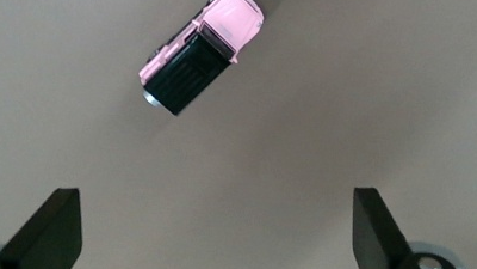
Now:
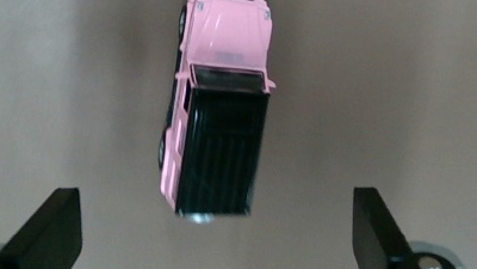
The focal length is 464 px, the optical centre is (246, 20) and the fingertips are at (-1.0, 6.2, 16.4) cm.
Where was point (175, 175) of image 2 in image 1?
[155, 69]
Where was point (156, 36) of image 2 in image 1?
out of view
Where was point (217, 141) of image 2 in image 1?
[188, 67]
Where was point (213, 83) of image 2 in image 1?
[208, 38]
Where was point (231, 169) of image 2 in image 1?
[185, 86]
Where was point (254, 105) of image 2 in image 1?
[220, 63]
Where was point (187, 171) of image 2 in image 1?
[163, 71]
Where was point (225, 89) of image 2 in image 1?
[212, 45]
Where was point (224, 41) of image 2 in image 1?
[227, 22]
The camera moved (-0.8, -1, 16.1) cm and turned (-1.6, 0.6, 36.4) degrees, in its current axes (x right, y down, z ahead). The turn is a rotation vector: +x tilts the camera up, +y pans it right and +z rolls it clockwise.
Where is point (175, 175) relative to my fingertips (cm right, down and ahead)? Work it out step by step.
Same point in image 1: (155, 69)
Lens distortion: small
Without the rotation = (155, 69) rotated by (1.6, -0.6, -36.4) degrees = (193, 103)
Shift in y = 103 − 175 = -72 px
Pixels from centre = 103 − 20 = 83 px
Depth = (focal length × move down − pixels from centre × move ahead) ÷ shift = (464 × (-1) − 83 × 16.1) ÷ (-72) = (-464 − 1336.3) ÷ (-72) = -1800.3 ÷ (-72) = 25.0 cm
Right of the camera = (x − centre x) × depth ÷ focal length = (175 − 246) × 25.0 ÷ 464 = -3.8 cm
Down from the camera = (y − centre y) × depth ÷ focal length = (175 − 20) × 25.0 ÷ 464 = 8.4 cm
Offset = (right, down, depth) − fingertips = (-3.8, 8.4, 25.0) − (-1.0, 6.2, 16.4) = (-2.8, 2.2, 8.6) cm
Is that point where the fingertips would close? no
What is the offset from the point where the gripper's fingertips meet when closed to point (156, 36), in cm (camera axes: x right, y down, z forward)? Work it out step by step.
Same point in image 1: out of view, so can't triangulate
Depth ≈ 27.9 cm
Right of the camera = (x − centre x) × depth ÷ focal length = (156 − 246) × 27.9 ÷ 464 = -5.4 cm
Down from the camera = (y − centre y) × depth ÷ focal length = (36 − 20) × 27.9 ÷ 464 = 1.0 cm
Offset = (right, down, depth) − fingertips = (-5.4, 1.0, 27.9) − (-1.0, 6.2, 16.4) = (-4.4, -5.2, 11.5) cm
Is that point where the fingertips would close? no
